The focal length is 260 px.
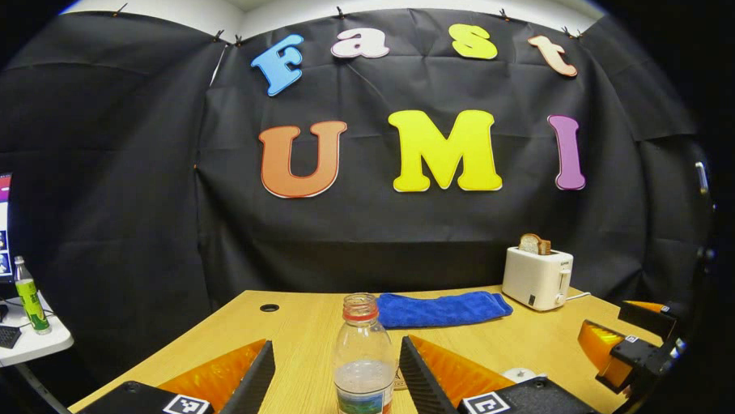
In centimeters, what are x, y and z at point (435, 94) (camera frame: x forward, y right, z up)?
(74.0, 22.7, 41.7)

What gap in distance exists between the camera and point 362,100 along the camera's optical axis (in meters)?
0.774

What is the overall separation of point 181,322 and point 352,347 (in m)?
0.762

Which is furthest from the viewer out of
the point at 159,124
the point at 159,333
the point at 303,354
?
the point at 159,124

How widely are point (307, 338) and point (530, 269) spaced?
0.573 meters

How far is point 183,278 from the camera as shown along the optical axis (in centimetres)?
62.7

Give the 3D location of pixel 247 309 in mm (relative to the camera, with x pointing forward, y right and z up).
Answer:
(563, -311, -297)

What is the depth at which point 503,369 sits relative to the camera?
11.81 inches

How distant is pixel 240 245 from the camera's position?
0.761 m

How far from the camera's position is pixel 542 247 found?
57.4cm

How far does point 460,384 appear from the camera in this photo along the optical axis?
0.084 m

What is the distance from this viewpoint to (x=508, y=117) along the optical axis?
71.2 cm

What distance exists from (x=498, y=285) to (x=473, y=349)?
0.399 m

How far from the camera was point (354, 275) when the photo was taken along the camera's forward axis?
738mm

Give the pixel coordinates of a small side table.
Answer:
(37, 343)

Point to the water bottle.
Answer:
(364, 366)

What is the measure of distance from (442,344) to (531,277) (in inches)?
12.77

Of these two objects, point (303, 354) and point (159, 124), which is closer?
point (303, 354)

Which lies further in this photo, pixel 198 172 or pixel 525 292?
pixel 198 172
